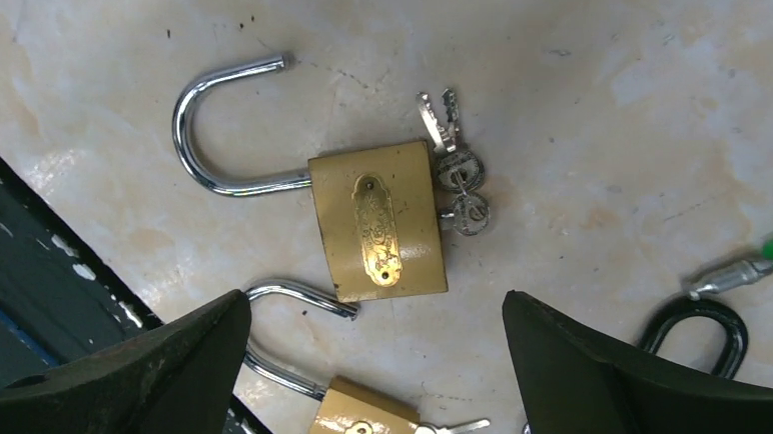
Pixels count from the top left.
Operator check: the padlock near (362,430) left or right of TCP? left
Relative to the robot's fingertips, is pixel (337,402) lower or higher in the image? lower
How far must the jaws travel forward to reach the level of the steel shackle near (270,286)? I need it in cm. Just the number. 3.8
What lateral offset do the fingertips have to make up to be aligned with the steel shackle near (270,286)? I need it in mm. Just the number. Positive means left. 54
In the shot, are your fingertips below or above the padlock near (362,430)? above
